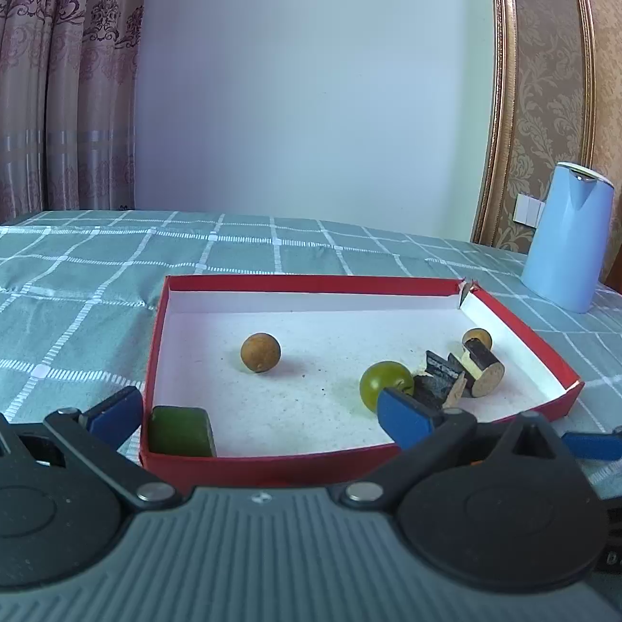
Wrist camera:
<question>Cropping steadily from the left border, which object starts losing pixels first: the green tomato near [382, 376] or the brown round fruit near [260, 353]?</question>
<answer>the brown round fruit</answer>
<question>A speaker who always confuses left and right asks for 'the right one' of the green tomato near [382, 376] and the dark green block near [181, 429] in this picture. Which do they actually want, the green tomato near [382, 376] or the dark green block near [181, 429]?</question>
<answer>the dark green block</answer>
